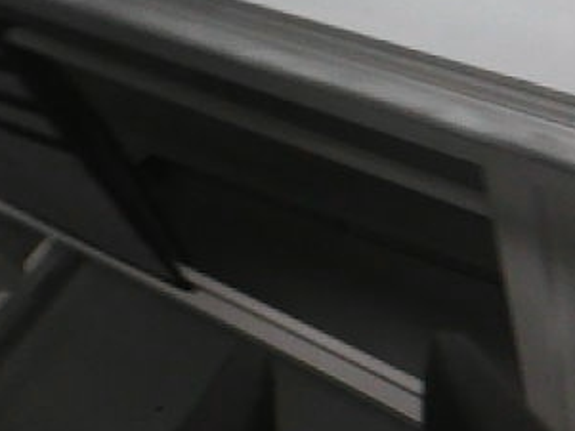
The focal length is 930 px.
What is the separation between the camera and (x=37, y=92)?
553mm

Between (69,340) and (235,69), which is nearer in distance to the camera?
(235,69)

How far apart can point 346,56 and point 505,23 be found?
2.00 inches

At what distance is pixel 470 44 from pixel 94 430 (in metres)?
1.121

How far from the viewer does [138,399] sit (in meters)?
1.284

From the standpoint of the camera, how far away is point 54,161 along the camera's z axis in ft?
2.136

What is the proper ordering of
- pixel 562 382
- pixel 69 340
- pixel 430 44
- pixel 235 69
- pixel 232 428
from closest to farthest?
pixel 232 428
pixel 430 44
pixel 235 69
pixel 562 382
pixel 69 340

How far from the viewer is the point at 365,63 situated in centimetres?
26.9

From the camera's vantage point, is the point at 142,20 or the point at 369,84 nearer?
the point at 369,84

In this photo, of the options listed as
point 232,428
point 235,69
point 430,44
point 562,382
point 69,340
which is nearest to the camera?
point 232,428

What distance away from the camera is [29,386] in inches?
52.51

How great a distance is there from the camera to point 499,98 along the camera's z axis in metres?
0.247

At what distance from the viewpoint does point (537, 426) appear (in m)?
0.090

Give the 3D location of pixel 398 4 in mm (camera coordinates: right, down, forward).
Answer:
(31, -59, 259)

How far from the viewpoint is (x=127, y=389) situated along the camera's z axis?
1294 mm

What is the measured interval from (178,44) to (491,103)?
112 mm

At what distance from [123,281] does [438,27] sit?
117.0 centimetres

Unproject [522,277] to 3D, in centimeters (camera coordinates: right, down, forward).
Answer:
(10.0, 2.7, 39.6)

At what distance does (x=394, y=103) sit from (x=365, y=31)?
23 millimetres

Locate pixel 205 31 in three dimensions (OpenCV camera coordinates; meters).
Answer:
(-0.026, -0.059, 0.298)

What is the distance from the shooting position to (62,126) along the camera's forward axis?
1.915ft

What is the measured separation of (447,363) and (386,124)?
0.583ft

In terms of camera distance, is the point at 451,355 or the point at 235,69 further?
the point at 235,69
